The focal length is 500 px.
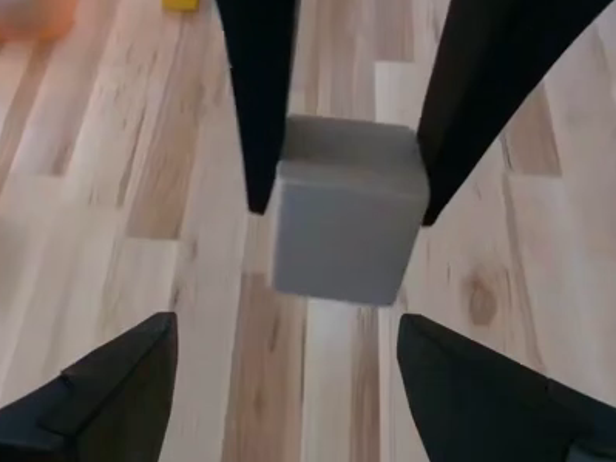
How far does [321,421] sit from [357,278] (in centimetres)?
19.4

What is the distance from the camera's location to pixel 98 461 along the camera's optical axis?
5.8 cm

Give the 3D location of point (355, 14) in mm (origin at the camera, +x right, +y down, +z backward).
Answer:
(39, -183, -438)

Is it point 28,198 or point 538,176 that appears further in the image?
point 538,176

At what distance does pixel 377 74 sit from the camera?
16.03 inches

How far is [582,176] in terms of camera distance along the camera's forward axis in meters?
0.375

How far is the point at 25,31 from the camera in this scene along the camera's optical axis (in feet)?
1.288

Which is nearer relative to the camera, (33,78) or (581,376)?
(581,376)

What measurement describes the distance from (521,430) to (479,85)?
0.177ft

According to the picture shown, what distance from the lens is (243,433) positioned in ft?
0.899

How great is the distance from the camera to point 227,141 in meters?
0.367

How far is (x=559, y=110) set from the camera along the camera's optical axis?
0.403 metres

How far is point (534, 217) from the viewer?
356 mm

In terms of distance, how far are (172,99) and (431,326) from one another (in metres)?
0.331

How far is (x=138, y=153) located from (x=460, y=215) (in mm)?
231

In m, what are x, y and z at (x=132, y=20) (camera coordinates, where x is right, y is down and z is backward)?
(-0.151, -0.180, -0.419)

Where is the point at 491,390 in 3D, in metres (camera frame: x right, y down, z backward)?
(0.027, 0.024, -0.077)

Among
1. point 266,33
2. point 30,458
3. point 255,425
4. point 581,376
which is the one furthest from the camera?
point 581,376

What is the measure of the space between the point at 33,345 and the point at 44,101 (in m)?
0.197

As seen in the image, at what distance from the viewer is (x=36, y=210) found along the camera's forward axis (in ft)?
1.077

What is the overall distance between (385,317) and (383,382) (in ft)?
0.131

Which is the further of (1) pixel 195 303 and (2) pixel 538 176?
(2) pixel 538 176

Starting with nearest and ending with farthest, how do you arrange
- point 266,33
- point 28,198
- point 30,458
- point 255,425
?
point 30,458
point 266,33
point 255,425
point 28,198
